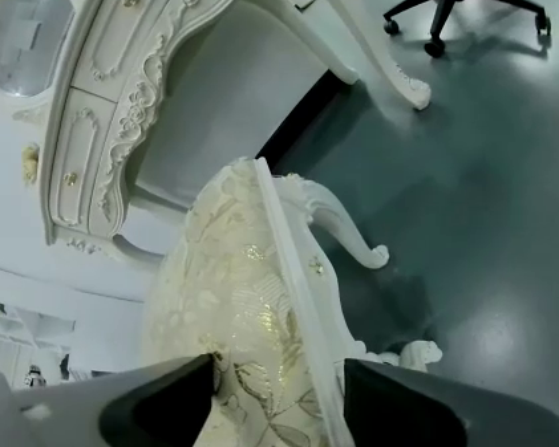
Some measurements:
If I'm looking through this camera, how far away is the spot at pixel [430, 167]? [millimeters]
448 mm
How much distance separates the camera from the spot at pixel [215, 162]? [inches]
36.5 in
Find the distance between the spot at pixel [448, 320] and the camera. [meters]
0.304 m
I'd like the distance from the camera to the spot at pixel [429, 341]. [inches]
12.3 in
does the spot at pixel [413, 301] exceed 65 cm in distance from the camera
Nope
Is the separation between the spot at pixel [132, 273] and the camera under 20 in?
Nope
